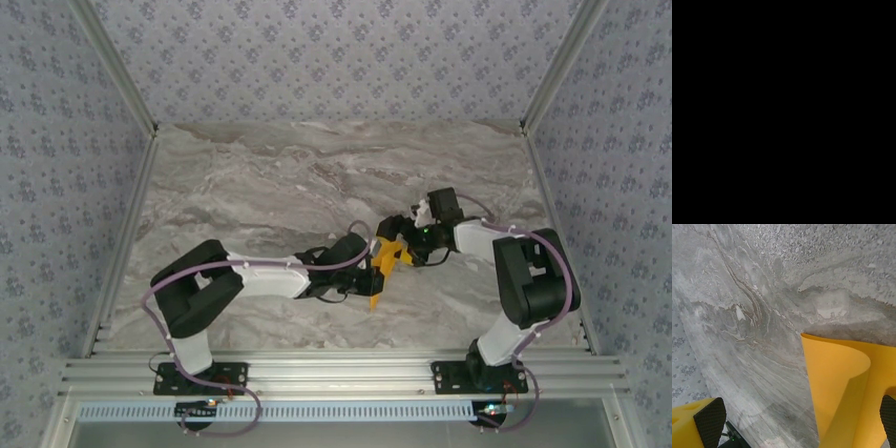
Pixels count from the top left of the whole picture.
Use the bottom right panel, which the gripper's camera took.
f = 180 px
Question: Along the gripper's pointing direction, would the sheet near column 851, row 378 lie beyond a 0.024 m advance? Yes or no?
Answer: no

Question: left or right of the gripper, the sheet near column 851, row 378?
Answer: right

